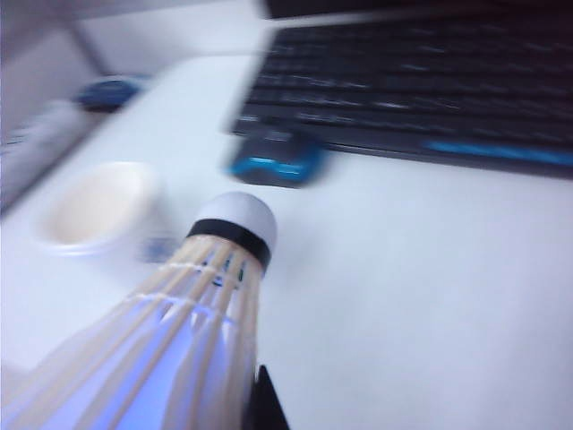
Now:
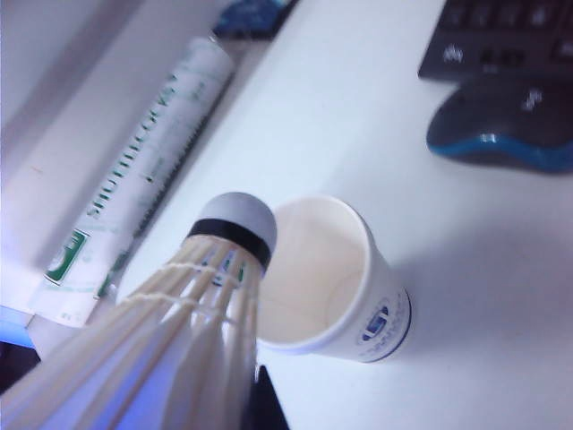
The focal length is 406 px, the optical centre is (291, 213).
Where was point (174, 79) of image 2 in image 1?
[29, 128]
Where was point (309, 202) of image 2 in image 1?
[118, 167]
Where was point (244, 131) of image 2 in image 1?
[89, 168]
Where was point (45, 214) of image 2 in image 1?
out of view
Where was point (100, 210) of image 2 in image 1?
out of view
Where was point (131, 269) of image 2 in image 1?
out of view
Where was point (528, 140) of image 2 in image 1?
[278, 160]
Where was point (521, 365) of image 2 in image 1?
[262, 298]
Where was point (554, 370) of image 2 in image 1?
[281, 297]
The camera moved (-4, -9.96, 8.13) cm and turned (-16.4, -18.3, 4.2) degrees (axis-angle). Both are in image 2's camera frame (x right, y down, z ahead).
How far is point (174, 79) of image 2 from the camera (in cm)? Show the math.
Match in image 1: (29, 128)
Lens distortion: small
Corrected for the turn = (29, 128) rotated by (16.4, 18.3, -4.2) degrees = (162, 32)
Disparity in y = 32 - 79 = -47 px
Pixels from centre = 32 - 213 = -181 px
Depth = (focal length * move down - pixels from centre * move ahead) / disparity = (406 * (-9.96) - (-181) * 8.13) / (-47) = (-4043.76 - (-1471.53)) / (-47) = -2572.23 / (-47) = 54.7 cm
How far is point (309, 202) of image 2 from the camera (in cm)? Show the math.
Match in image 1: (118, 167)
Lens distortion: small
Corrected for the turn = (118, 167) rotated by (16.4, 18.3, -4.2) degrees = (244, 59)
Disparity in y = 59 - 202 = -143 px
Pixels from centre = 59 - 213 = -154 px
Depth = (focal length * move down - pixels from centre * move ahead) / disparity = (406 * (-9.96) - (-154) * 8.13) / (-143) = (-4043.76 - (-1252.02)) / (-143) = -2791.74 / (-143) = 19.5 cm
